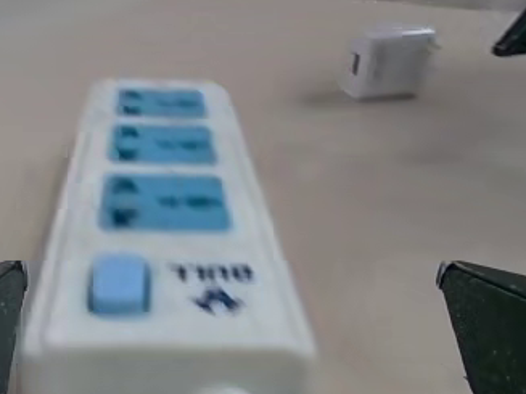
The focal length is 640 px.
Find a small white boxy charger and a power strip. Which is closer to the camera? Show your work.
Small white boxy charger: at (390, 58), depth ~ 32.6 cm
Power strip: at (168, 322), depth ~ 12.4 cm
Comparison: 12.4 < 32.6
Closer to the camera: power strip
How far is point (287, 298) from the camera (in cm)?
13.3
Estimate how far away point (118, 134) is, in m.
0.205
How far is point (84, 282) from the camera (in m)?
0.135
